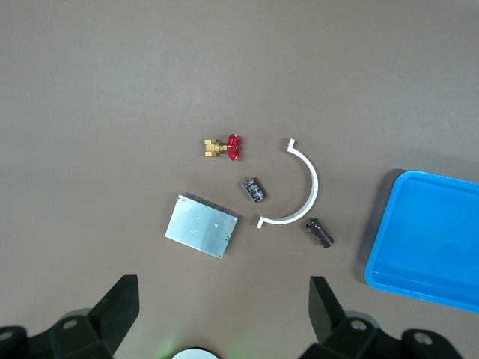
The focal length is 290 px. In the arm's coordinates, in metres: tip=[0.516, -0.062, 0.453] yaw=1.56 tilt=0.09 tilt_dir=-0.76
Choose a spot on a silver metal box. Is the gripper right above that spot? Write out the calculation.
Silver metal box: pixel (202, 224)
Where the gripper would land: (249, 180)
Error right in the picture: about -0.099 m
Error up in the picture: about -0.090 m
Picture right, in the arm's axes = (cos(yaw), sin(yaw)) = (cos(1.56), sin(1.56)) = (0.011, 1.000)
Picture up, in the arm's axes = (-sin(yaw), cos(yaw)) = (-1.000, 0.011)
Move = error right * picture right + error up * picture up = -0.099 * (0.011, 1.000) + (-0.090) * (-1.000, 0.011) = (0.089, -0.100) m
New position = tip + move = (0.516, -0.062) + (0.089, -0.100) = (0.605, -0.162) m
Distance to move = sqrt(0.089^2 + (-0.100)^2) = 0.134 m
Lined up (within 0.02 m)? 0.134 >= 0.02, so no
